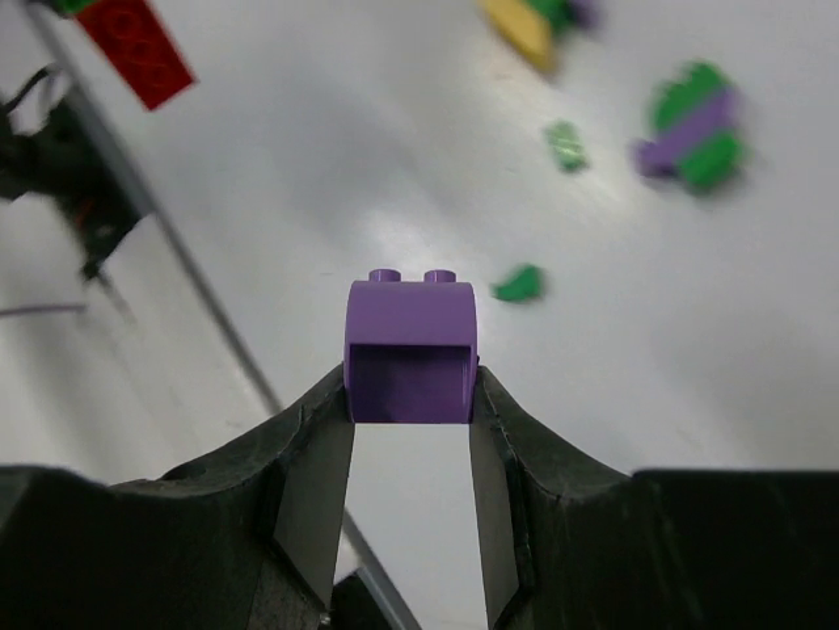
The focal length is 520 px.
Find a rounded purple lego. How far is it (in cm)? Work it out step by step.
Pixel: (409, 344)
Edge pixels: (408, 423), (412, 283)
Size in pixels = sqrt((412 - 408)^2 + (423 - 283)^2) = 140 px
Real size ≈ 3.6 cm
Distance = focal length * real size / size in pixels = 520 * 3.6 / 140 = 13.4 cm
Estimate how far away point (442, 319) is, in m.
0.12
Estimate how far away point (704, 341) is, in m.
0.32
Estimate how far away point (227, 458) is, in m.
0.08
